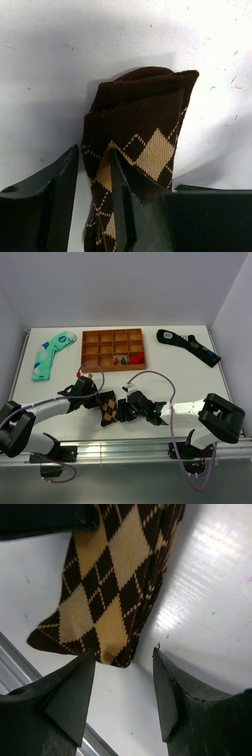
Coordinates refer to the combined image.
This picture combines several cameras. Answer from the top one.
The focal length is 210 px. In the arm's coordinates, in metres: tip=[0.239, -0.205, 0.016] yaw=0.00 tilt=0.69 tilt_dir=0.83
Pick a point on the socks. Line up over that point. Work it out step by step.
Socks: at (145, 121)
Where the gripper would land: (93, 151)
Gap right in the image ≈ 0.037 m
Gap up in the image ≈ 0.021 m
Image right, in the arm's axes = (cos(yaw), sin(yaw)) = (cos(0.00), sin(0.00)) = (1.000, 0.000)
Image up, in the arm's axes = (-sin(yaw), cos(yaw)) = (0.000, 1.000)
Move = gap right × image right + gap up × image up = 0.037 × (1.000, 0.000) + 0.021 × (0.000, 1.000) = (0.037, 0.021) m
New position = tip + move = (0.239, -0.205) + (0.037, 0.021) = (0.276, -0.184) m
Distance to move = √(0.037² + 0.021²) = 0.043 m
Lined up to begin with (within 0.02 m)? 0.043 ≥ 0.02, so no
